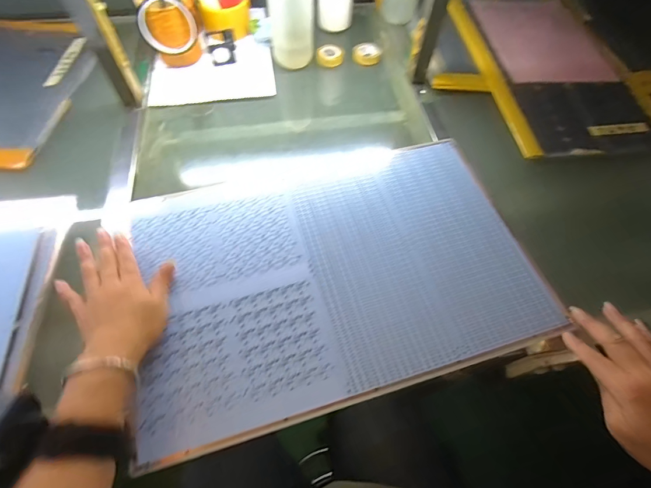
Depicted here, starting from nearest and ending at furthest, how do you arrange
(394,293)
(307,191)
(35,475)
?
(35,475)
(394,293)
(307,191)

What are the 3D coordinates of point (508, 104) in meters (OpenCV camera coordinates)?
(0.325, -0.247, 0.605)

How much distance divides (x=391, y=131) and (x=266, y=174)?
0.22m

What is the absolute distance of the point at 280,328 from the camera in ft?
1.32

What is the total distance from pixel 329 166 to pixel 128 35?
1.598 ft

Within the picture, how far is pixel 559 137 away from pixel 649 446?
48.5 centimetres

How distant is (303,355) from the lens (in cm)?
38.7

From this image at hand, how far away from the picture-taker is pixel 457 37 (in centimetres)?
72.1

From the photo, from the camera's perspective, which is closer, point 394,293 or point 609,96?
point 394,293

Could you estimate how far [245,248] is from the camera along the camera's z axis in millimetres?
452

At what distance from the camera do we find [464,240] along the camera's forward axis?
1.541ft

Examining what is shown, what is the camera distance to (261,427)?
0.35 m

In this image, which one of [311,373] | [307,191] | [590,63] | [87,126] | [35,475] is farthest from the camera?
[590,63]

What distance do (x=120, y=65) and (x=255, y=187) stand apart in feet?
0.93

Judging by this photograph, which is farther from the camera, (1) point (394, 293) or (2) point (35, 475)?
(1) point (394, 293)

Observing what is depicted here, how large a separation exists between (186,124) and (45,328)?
14.12 inches

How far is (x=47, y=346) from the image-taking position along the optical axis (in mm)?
398

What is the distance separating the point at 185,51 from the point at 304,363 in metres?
0.58

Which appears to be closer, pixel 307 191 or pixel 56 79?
pixel 307 191

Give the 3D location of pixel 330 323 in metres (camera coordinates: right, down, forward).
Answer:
(0.006, 0.095, 0.407)

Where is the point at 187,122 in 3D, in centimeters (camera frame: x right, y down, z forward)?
(-23.3, -20.5, 57.4)

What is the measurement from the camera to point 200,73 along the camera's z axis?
2.071ft

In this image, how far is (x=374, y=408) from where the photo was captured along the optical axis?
499mm
